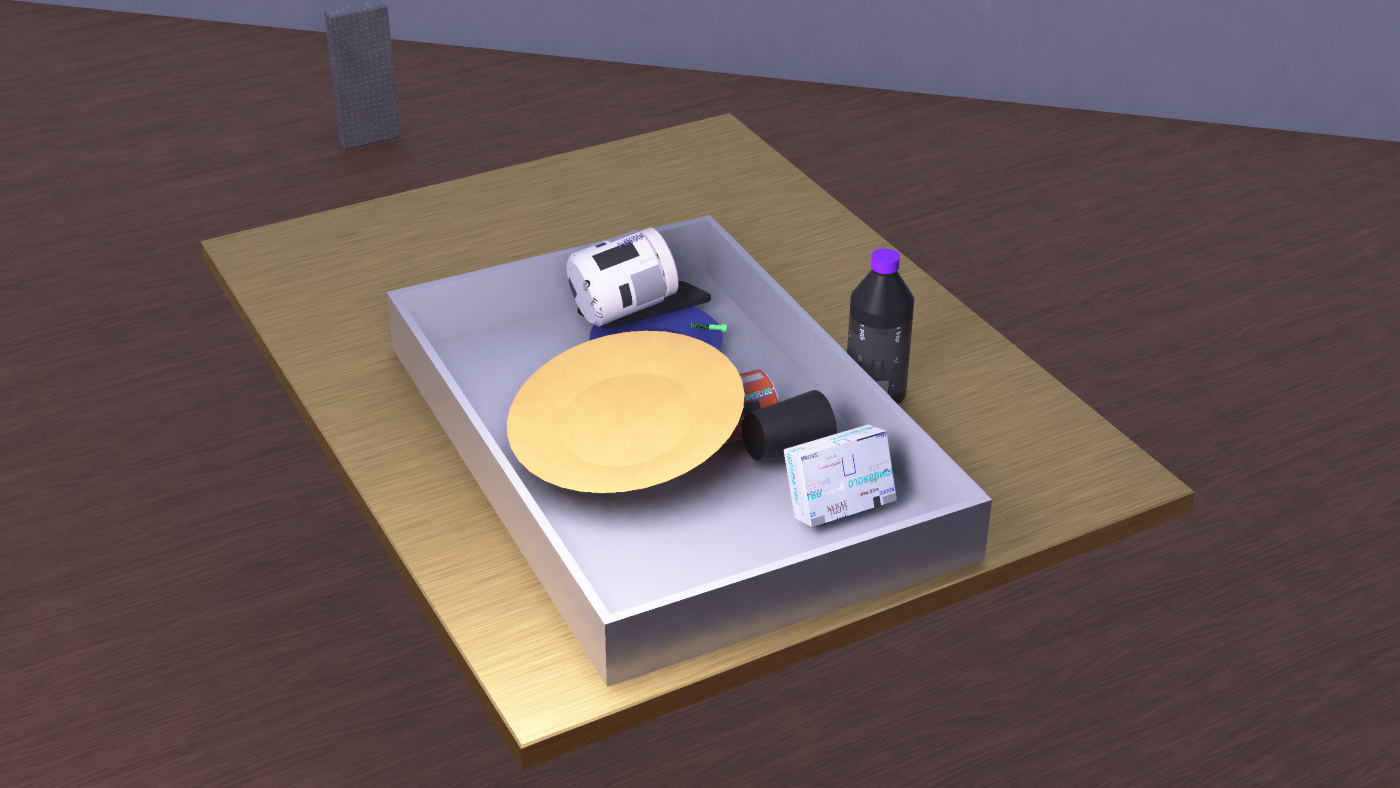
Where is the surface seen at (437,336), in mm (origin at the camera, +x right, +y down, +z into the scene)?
(-298, -65, 2079)

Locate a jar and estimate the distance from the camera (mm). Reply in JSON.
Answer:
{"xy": [622, 275], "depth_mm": 1982}

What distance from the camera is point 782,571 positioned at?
5.433ft

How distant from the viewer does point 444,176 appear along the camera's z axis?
13.564 feet

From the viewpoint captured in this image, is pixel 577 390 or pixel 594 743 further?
pixel 594 743

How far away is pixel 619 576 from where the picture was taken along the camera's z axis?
175.0 cm

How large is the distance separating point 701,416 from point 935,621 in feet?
3.974

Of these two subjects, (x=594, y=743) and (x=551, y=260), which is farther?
(x=594, y=743)

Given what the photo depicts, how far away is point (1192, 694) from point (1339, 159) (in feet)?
6.186

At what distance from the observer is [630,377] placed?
1.903 metres

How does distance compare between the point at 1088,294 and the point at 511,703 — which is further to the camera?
the point at 1088,294

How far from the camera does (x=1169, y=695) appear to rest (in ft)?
9.201

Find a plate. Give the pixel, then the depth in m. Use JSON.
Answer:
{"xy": [625, 411], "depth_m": 1.864}

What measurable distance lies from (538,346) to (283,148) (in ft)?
7.745

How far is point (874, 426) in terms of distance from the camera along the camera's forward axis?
6.232ft

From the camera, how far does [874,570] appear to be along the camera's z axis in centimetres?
171.2

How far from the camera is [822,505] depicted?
1.792m

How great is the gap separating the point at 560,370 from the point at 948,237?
7.055ft

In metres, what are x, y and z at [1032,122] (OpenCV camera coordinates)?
(0.794, -0.648, 4.373)
